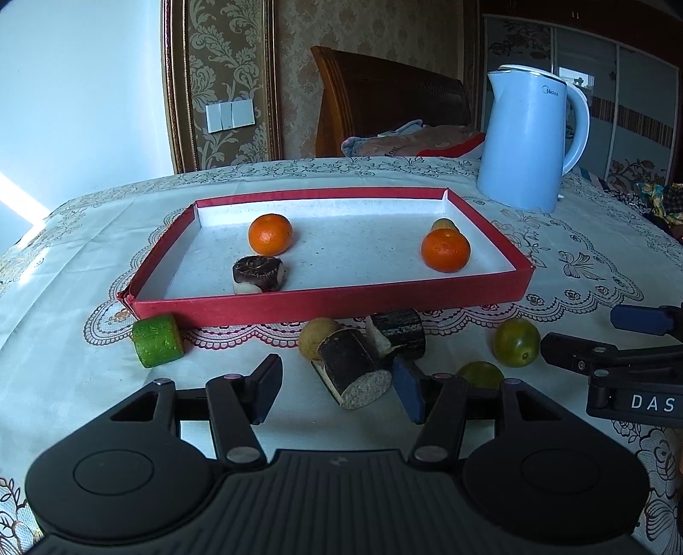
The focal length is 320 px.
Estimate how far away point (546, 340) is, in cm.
15.5
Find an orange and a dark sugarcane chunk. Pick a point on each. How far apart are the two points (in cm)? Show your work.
Orange: pixel (271, 230), depth ~ 28.6 cm
Dark sugarcane chunk: pixel (349, 370), depth ~ 15.4 cm
Gap in the image plane ~ 11.3 cm
Depth gap = 28.6 - 15.4 = 13.2 cm
Total distance = sqrt(gap in the image plane**2 + depth gap**2) = sqrt(11.3**2 + 13.2**2) = 17.4 cm
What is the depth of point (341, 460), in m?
0.06
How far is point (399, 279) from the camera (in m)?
0.27
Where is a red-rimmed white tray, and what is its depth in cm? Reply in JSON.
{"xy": [354, 261], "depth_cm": 29.4}
